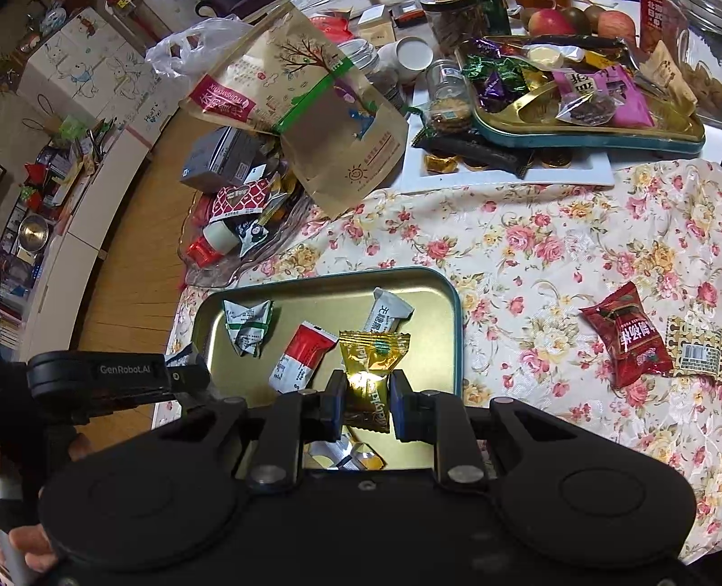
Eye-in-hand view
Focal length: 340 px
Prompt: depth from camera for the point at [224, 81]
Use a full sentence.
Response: Along the camera's viewing axis, the point at [224, 81] is 11.3 inches out.

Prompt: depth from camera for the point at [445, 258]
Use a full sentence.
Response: Along the camera's viewing axis, the point at [445, 258] is 12.7 inches out.

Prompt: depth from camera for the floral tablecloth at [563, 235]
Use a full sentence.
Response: Along the camera's viewing axis, the floral tablecloth at [563, 235] is 10.9 inches out.

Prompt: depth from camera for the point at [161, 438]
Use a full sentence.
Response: Along the camera's viewing axis, the point at [161, 438] is 2.4 inches out.

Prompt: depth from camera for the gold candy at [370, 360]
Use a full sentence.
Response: Along the camera's viewing axis, the gold candy at [370, 360] is 5.5 inches out.

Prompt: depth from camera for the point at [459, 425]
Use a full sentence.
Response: Along the camera's viewing axis, the point at [459, 425] is 3.0 inches out.

